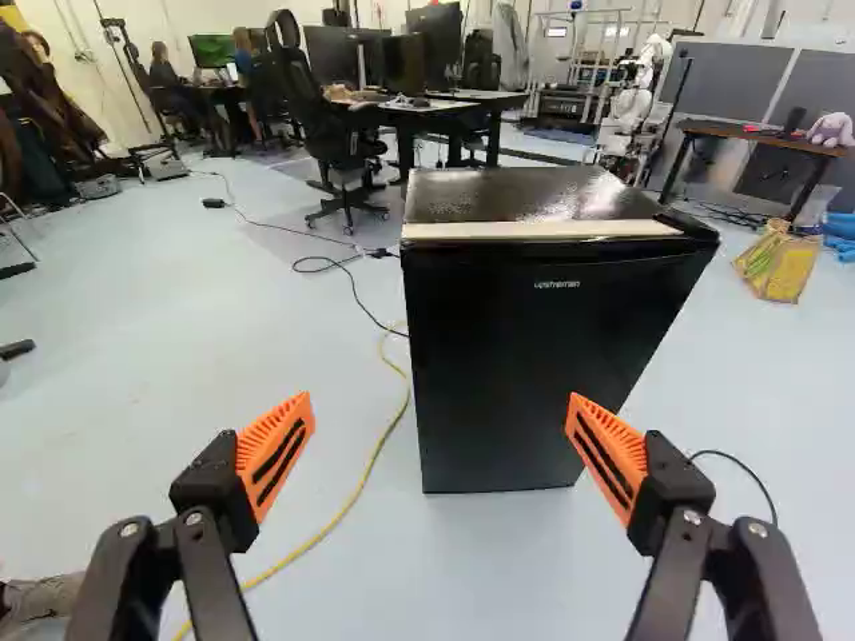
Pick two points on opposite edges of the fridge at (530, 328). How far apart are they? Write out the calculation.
Real span: about 44.3 cm
Opposite edges: (410, 332), (670, 324)
Span in the image = sqrt((670 - 410)^2 + (332 - 324)^2) = 260 px
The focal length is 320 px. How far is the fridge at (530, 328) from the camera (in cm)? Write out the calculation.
Depth = focal length * real span / span in the image = 320 * 44.3 / 260 = 54.5 cm
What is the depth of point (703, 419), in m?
1.143
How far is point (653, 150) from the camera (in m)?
2.632
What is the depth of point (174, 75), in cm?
413.8
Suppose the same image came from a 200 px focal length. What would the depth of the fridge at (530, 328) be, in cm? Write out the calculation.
Depth = focal length * real span / span in the image = 200 * 44.3 / 260 = 34.1 cm
